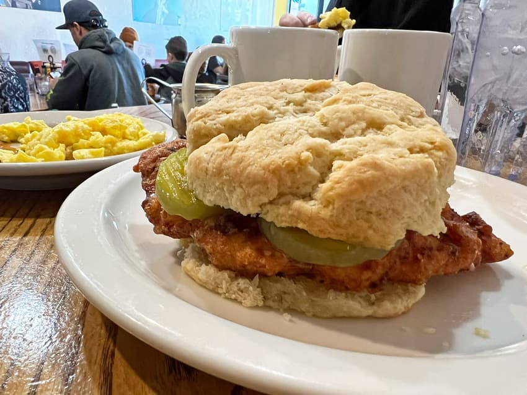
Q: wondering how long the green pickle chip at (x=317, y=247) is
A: 43 mm
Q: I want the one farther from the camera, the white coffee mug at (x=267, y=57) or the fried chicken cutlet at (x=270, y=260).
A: The white coffee mug
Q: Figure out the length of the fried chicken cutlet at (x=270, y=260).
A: 137 mm
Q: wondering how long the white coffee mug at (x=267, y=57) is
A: 116 mm
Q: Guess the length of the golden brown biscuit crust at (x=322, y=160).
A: 95 mm
